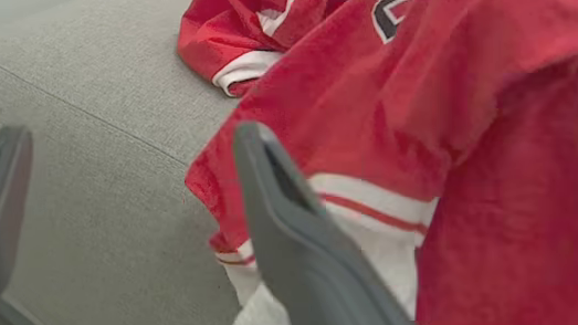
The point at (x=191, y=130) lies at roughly 39 cm from the camera.
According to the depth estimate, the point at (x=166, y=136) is 39 cm from the camera.
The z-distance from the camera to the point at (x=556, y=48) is 18 cm.
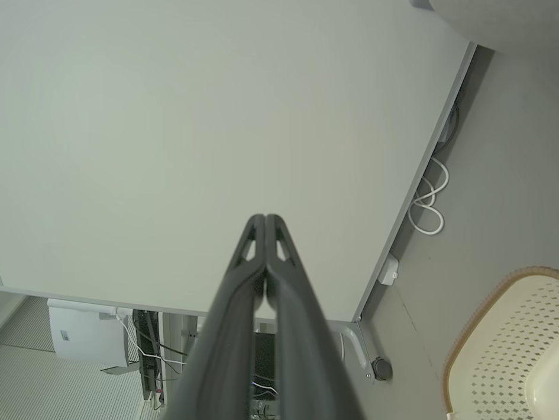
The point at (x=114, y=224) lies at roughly 77 cm from the camera.
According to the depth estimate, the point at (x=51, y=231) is 77 cm from the camera.
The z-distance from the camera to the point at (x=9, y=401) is 174 cm.
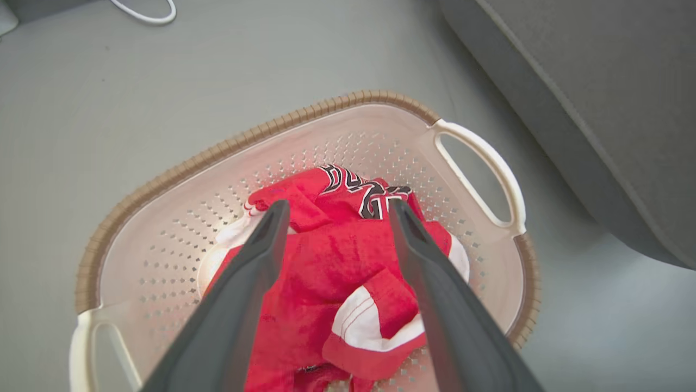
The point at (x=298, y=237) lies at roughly 24 cm from the camera.
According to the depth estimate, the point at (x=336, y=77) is 43 cm from the camera.
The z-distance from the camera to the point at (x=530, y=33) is 31 cm.
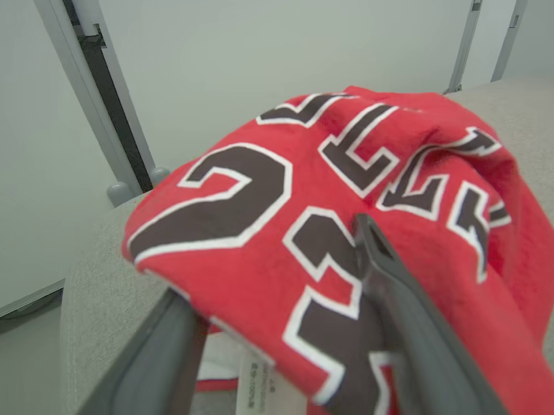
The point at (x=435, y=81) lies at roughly 86 cm from the camera.
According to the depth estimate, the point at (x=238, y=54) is 54 cm from the camera.
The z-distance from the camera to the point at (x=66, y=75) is 43 cm.
